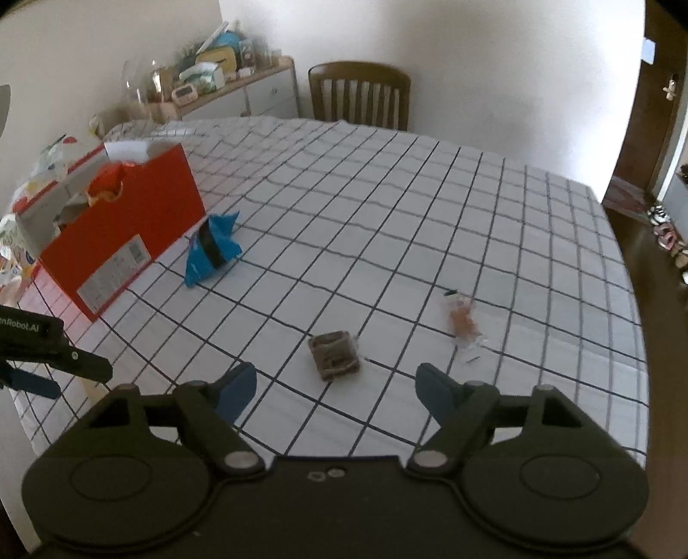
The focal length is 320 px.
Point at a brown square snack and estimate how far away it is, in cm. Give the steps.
Location: (334, 355)
Edge pixels: (330, 332), (339, 376)
Size in the image = √((339 - 330)² + (376 - 332)²) = 45 px
Physical size ≈ 3.2 cm
Distance from the camera = focal length × physical size / size in the image = 320 × 3.2 / 45 = 22.8 cm
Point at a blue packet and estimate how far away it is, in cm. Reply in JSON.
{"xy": [213, 250], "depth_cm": 29.4}
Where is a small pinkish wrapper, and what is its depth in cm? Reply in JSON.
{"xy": [462, 320], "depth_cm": 24.0}
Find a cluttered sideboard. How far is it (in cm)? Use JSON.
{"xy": [223, 86], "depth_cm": 86.9}
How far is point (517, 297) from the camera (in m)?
0.263
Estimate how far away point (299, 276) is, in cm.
30.0
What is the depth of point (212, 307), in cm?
28.4
